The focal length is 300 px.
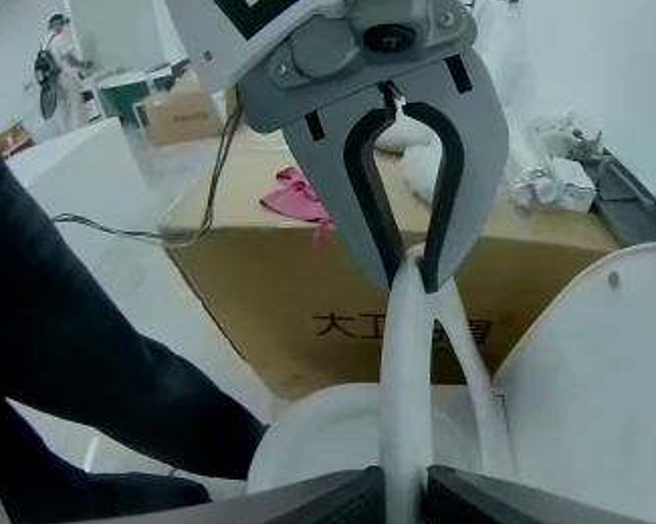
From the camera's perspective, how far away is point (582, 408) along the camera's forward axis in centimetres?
22.6

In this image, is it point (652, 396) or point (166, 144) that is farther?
point (166, 144)

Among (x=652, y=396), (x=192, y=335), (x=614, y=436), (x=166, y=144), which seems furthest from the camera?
(x=166, y=144)

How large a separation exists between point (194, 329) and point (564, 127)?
4.370 feet

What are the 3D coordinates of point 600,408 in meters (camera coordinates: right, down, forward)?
(0.266, 0.142, 0.201)

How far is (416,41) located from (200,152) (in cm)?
290.1

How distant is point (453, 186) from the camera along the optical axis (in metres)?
0.129

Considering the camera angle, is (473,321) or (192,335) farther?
(192,335)

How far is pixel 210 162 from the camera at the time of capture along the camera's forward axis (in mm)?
2367

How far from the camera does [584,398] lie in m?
0.227

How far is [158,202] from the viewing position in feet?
6.900

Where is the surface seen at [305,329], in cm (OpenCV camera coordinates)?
(-4.6, 13.1, 59.8)

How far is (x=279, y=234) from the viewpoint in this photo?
450mm

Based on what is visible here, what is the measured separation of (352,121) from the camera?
12.8 centimetres

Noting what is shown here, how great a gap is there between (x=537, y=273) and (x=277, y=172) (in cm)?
47.0

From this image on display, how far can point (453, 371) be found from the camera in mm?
604

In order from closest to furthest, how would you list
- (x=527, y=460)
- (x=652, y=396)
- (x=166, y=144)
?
(x=652, y=396)
(x=527, y=460)
(x=166, y=144)

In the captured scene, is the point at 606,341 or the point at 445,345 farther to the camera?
the point at 445,345

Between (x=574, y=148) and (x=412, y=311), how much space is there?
26.43 inches

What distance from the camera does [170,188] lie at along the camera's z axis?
7.311 ft

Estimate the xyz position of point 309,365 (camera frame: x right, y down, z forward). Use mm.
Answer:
(-48, 240, 696)

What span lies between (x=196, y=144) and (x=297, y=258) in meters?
2.860

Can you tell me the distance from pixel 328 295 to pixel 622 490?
481 millimetres
